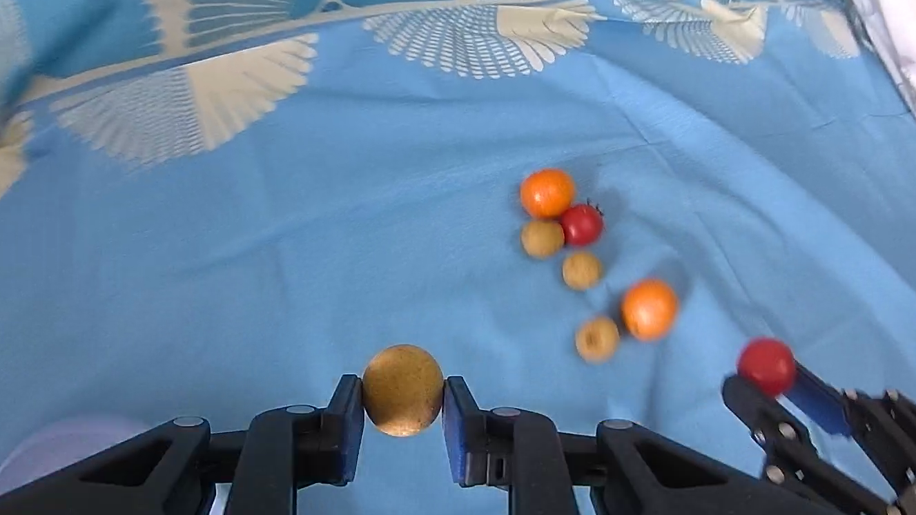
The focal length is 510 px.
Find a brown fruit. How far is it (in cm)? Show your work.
Pixel: (403, 390)
Endpoints: (403, 344), (403, 436)
Size in pixels = 436 - 344 = 92 px
True size ≈ 2.5 cm
Depth = focal length × true size / size in pixels = 510 × 2.5 / 92 = 13.9 cm
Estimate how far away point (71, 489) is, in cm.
6.2
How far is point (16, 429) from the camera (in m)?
0.26
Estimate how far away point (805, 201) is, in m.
0.34
